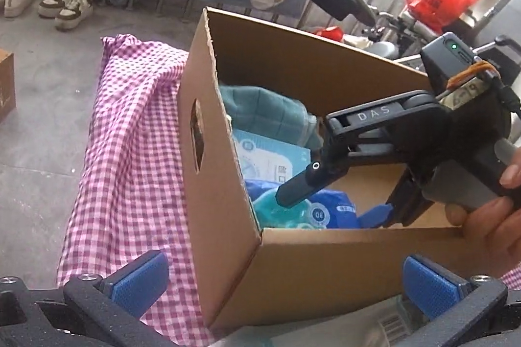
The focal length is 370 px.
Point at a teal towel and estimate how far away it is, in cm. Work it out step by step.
Position in the image: (259, 110)
Edges: (264, 136), (277, 93)
Apparent size = √((277 − 264)² + (136 − 93)²) = 45 px
Real size ≈ 4.7 cm
Depth = focal length × real size / apparent size = 370 × 4.7 / 45 = 38.6 cm
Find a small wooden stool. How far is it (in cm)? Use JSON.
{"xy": [3, 90], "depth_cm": 79.5}
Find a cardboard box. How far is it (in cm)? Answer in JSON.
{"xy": [270, 276], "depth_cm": 19.5}
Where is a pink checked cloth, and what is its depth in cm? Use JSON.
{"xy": [128, 210], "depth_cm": 28.4}
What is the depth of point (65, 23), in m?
1.248
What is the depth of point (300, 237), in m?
0.181
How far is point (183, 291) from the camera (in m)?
0.255
